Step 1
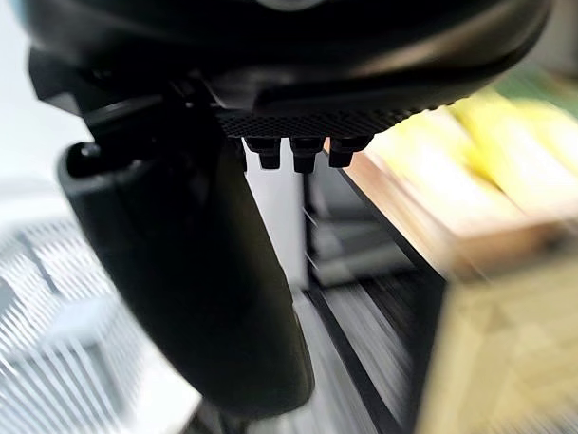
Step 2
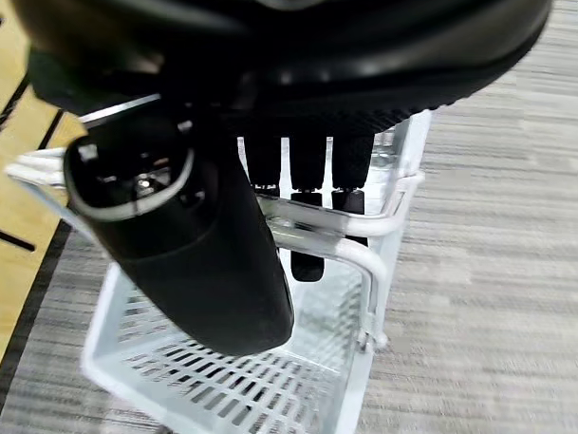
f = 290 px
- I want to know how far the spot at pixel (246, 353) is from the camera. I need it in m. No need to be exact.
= 0.09
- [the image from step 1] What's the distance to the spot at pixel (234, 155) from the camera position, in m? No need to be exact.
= 0.06
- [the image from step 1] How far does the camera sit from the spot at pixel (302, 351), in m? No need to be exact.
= 0.09
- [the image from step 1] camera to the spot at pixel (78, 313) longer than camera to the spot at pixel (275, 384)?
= yes
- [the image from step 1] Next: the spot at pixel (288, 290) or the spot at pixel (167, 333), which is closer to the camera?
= spot at pixel (167, 333)
